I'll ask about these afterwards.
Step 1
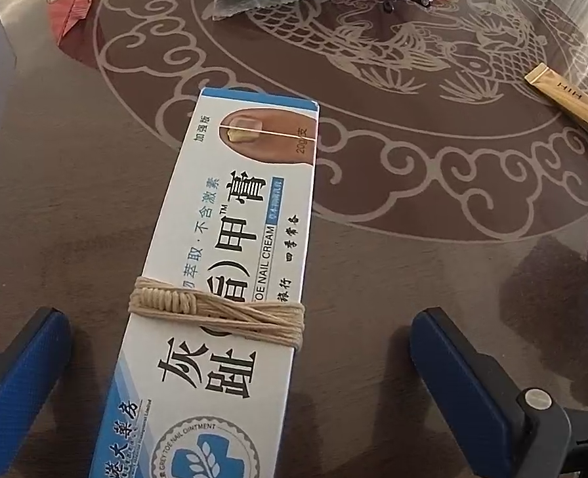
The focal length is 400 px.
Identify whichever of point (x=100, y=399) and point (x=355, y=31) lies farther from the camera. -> point (x=355, y=31)
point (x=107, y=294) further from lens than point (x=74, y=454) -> yes
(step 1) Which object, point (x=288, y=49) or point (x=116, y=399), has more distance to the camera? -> point (x=288, y=49)
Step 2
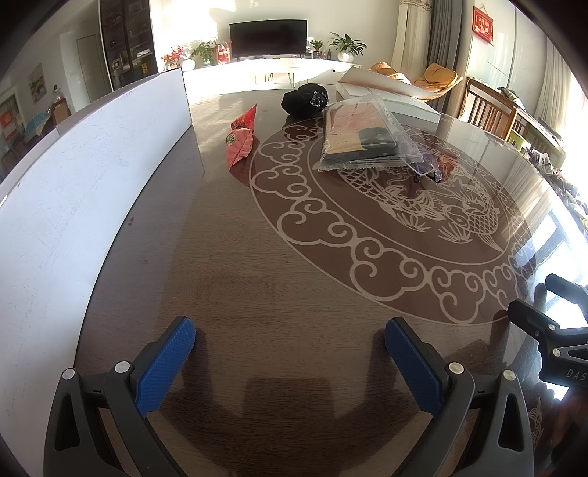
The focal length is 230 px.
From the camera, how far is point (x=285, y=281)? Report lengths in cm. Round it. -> 14
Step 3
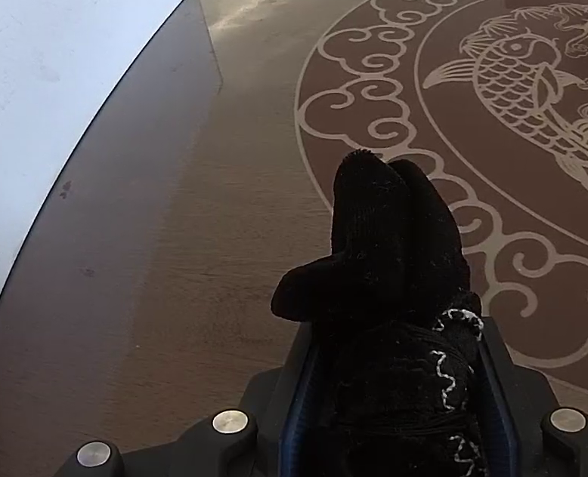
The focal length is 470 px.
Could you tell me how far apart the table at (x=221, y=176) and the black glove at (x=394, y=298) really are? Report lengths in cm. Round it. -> 11
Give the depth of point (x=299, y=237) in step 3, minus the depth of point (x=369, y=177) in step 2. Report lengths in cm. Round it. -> -4
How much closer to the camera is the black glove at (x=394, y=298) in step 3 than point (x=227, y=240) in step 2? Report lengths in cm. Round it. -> 6
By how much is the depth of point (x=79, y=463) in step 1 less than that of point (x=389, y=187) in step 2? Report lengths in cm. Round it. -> 10
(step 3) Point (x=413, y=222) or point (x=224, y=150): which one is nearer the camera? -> point (x=413, y=222)
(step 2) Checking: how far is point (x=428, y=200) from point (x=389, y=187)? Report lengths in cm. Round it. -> 4
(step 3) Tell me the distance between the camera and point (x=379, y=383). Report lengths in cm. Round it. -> 8
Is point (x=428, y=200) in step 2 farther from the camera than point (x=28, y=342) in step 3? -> yes
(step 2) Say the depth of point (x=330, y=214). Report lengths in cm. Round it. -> 17
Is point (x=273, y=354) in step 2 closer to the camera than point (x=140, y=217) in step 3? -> yes
